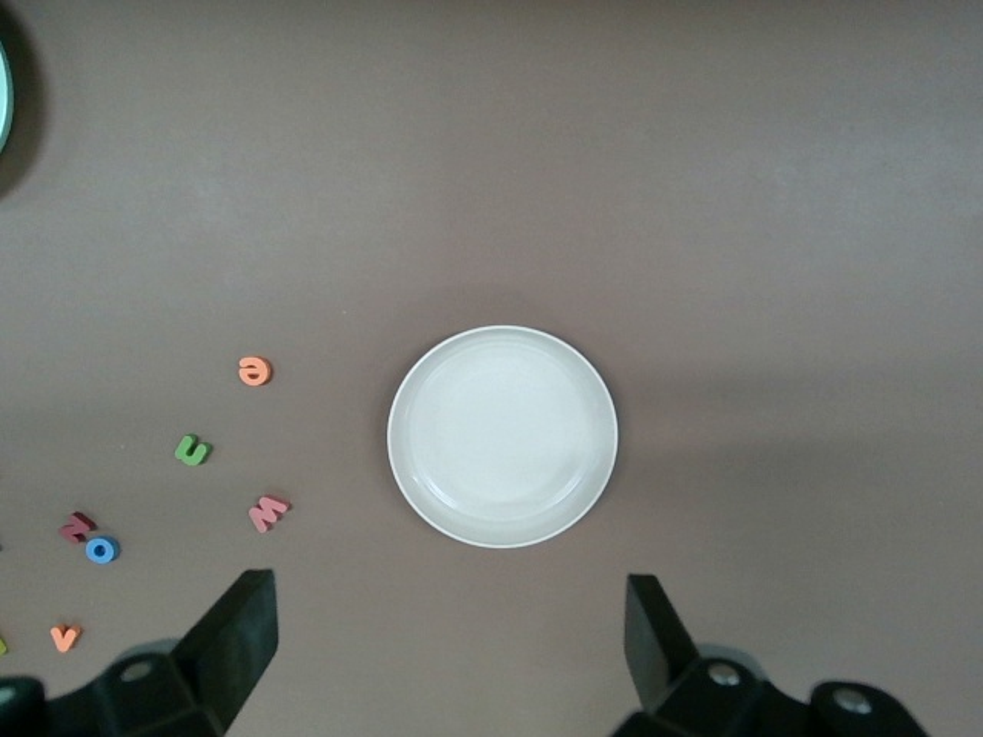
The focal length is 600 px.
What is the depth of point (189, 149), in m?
0.495
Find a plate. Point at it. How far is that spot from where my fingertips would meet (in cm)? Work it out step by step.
Where the fingertips would meet: pixel (456, 587), depth ≈ 16.4 cm
Plate: pixel (503, 421), depth ≈ 52.8 cm
Forward = object depth − fingertip depth = 52.8 − 16.4 = 36.4 cm
Right of the fingertips ≈ 1.8 cm
Down from the fingertips ≈ -1.5 cm
Total distance = √(forward² + right² + down²) = √(36.4² + 1.8² + (-1.5)²) = 36.5 cm
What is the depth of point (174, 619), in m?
0.563
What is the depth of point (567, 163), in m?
0.499
